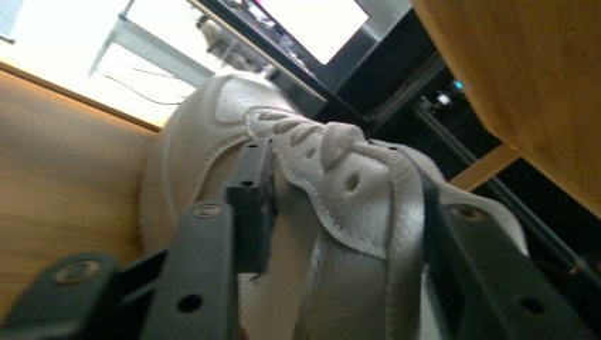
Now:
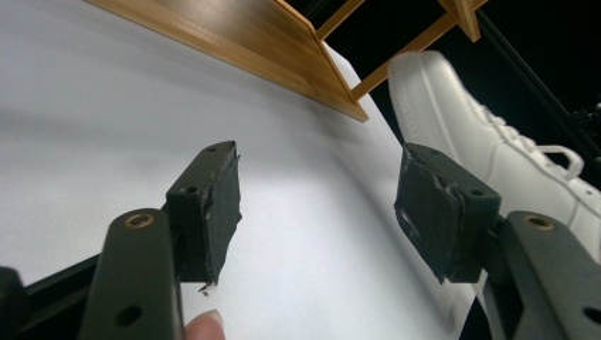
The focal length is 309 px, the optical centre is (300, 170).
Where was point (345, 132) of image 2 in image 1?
out of view
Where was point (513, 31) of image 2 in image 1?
[541, 207]
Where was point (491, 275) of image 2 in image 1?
on the gripper
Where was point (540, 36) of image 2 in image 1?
[575, 215]
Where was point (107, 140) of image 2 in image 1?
out of view
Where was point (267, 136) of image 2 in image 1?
out of view
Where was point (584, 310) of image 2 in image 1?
on the gripper
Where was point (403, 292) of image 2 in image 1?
out of view
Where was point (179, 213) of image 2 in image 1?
on the gripper
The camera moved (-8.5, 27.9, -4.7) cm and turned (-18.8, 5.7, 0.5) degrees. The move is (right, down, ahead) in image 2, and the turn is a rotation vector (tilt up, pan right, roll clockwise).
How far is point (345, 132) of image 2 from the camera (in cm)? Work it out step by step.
Same point in image 1: out of view, so can't triangulate
Depth ≈ 39.9 cm
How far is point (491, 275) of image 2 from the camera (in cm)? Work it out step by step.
Same point in image 1: it moves with the camera, so can't triangulate
Depth ≈ 7.6 cm
